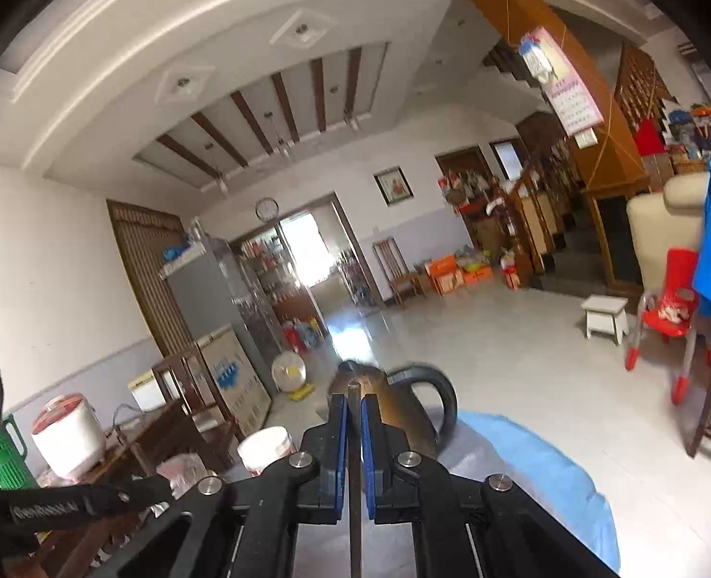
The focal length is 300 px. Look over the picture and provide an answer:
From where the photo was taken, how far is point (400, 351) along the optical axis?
2734mm

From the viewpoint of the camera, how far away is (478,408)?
1395mm

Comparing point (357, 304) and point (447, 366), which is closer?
point (447, 366)

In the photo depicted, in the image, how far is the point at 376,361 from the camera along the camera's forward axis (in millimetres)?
2737

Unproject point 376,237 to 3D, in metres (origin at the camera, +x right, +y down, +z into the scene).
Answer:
(0.337, -0.827, 4.629)

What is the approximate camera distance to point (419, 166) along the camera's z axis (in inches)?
179.89

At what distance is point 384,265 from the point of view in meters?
4.643

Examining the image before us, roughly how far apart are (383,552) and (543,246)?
3.157 meters

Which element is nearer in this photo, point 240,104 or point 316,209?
point 240,104

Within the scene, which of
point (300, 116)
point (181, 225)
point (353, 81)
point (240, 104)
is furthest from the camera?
point (181, 225)

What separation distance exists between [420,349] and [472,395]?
40.66 inches

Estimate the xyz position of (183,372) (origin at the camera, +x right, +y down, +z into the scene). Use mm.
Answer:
(-999, 458, 1447)

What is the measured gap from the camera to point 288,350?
392.0 cm

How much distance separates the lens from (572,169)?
2540mm

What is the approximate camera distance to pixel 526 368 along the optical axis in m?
1.520

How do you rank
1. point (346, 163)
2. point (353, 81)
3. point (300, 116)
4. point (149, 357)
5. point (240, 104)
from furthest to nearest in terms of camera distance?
point (346, 163) → point (300, 116) → point (353, 81) → point (240, 104) → point (149, 357)

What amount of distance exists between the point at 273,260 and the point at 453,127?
3.912 meters

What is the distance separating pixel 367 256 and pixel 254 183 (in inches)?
86.51

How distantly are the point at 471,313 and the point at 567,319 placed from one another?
115.9 cm

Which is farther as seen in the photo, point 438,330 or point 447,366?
point 438,330

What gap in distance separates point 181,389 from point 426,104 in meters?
5.168

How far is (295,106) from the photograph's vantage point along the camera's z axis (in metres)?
2.813

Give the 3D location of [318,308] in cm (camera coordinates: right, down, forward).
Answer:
(-57.8, 30.4, 463.6)
